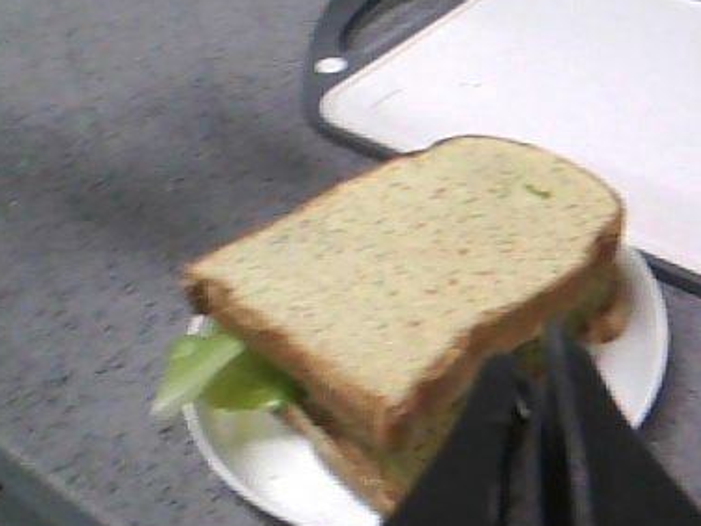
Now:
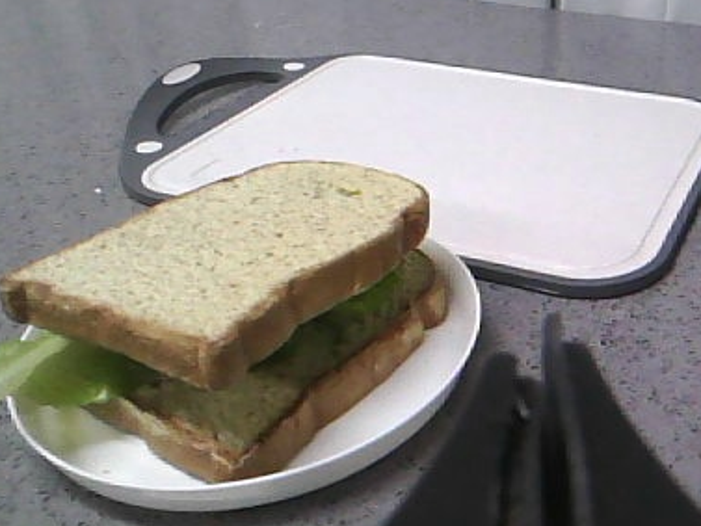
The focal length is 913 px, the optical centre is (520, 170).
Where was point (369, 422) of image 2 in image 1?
hidden
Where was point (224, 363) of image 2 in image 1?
[400, 430]
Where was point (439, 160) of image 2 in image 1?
[628, 116]
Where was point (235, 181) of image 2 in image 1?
[420, 157]
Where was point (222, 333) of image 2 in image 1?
[401, 395]
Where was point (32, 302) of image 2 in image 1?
[212, 303]
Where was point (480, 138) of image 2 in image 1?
[675, 90]
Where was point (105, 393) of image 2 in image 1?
[277, 400]
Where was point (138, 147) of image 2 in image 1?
[320, 65]
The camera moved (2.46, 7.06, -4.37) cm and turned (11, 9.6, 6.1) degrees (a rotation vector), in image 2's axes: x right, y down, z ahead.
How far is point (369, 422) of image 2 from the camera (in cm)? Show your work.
Same point in image 1: hidden, so can't triangulate
Estimated depth ≈ 34.4 cm
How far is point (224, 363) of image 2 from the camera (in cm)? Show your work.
Same point in image 1: (400, 430)
Lens distortion: small
Corrected for the turn = (400, 430) rotated by (-11, -9.6, -6.1) degrees = (265, 669)
Parallax in y = 669 - 363 = 306 px
Pixels from centre = 669 - 170 = 499 px
Depth = (focal length * move down - pixels from centre * move ahead) / parallax = (913 * 7.06 - 499 * (-4.37)) / 306 = (6445.78 - (-2180.63)) / 306 = 8626.41 / 306 = 28.2 cm
